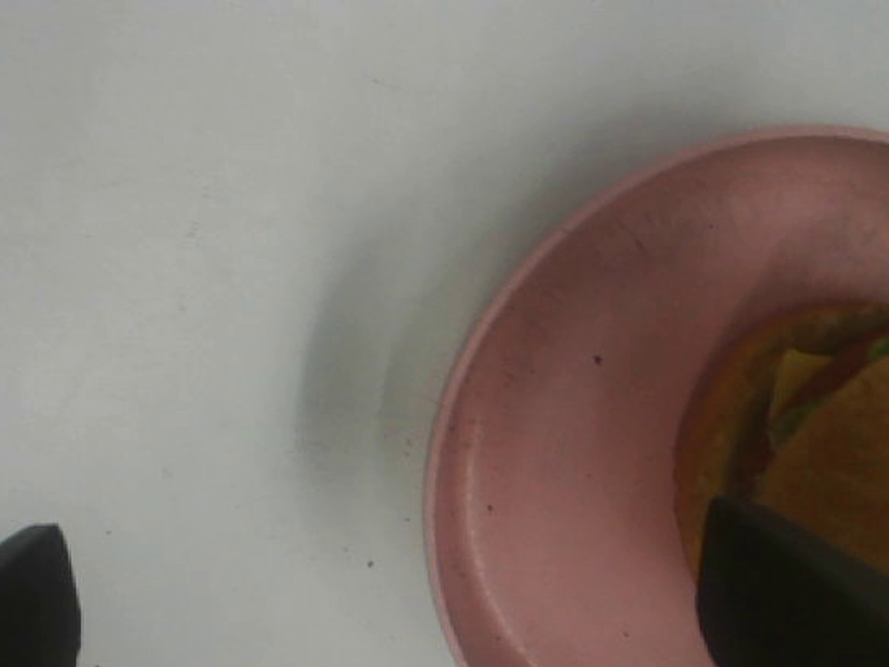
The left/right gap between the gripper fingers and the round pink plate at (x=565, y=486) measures 2.5 inches to the right.
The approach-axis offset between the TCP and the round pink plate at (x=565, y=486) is 4.7 inches.
